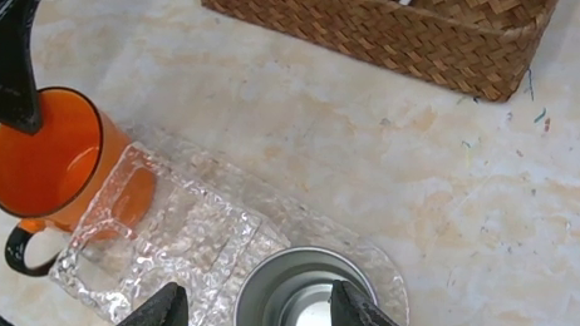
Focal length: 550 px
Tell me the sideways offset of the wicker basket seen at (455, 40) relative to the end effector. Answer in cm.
11.6 cm right
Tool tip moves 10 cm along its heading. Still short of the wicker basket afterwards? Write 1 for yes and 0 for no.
1
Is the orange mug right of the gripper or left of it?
left
